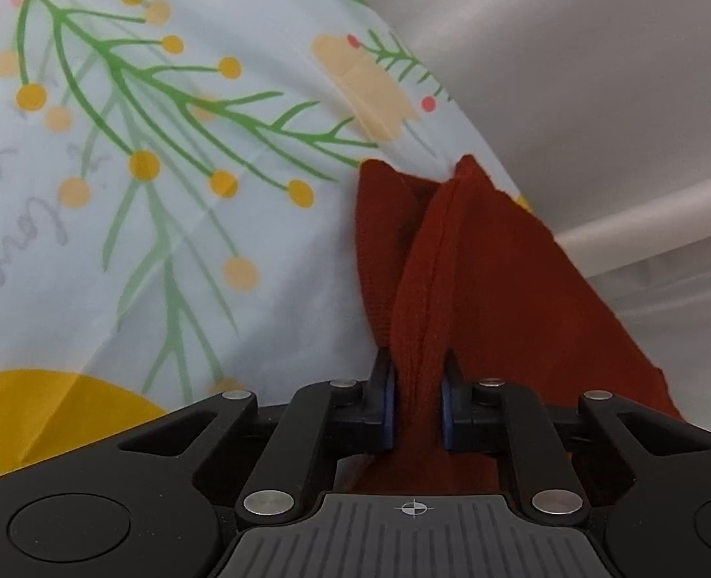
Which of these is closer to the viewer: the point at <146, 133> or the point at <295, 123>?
the point at <146, 133>
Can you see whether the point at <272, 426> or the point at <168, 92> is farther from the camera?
The point at <168, 92> is the farther one.
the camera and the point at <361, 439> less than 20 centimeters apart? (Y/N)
Y.
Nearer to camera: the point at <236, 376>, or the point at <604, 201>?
I'd say the point at <236, 376>.
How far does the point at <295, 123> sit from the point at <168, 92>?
Straight line: 5.8 centimeters.
